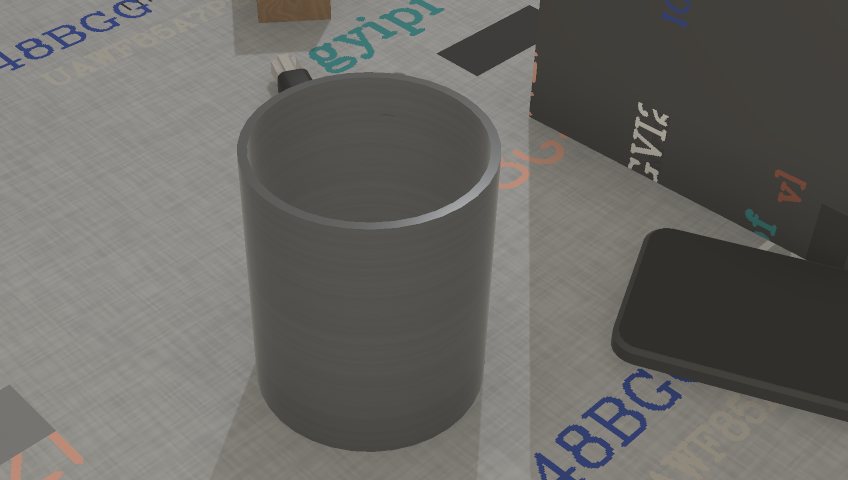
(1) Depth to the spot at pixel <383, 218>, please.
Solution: 43.3 centimetres
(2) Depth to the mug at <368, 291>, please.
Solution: 35.4 centimetres
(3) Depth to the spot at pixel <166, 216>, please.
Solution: 48.6 centimetres
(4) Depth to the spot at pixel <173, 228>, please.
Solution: 48.1 centimetres
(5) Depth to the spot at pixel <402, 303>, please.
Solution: 35.9 centimetres
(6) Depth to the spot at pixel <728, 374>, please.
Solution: 41.9 centimetres
